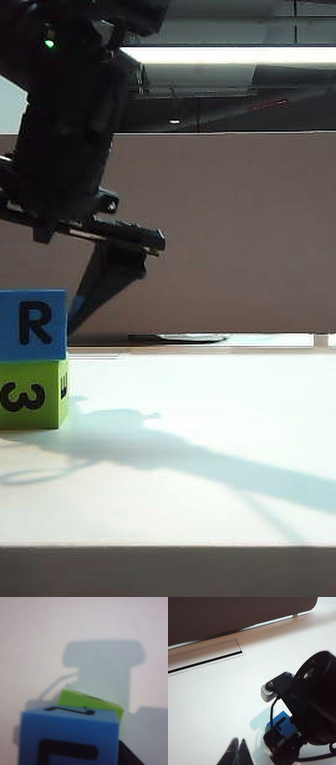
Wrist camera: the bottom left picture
wrist-cam gripper alignment to the blue block at [67, 741] (inches; use signs: + is right and up): 0.3, 0.6
the green block at [92, 702] along-axis distance ahead of gripper (inches): 1.7
the green block at [92, 702] left or right of hand: right
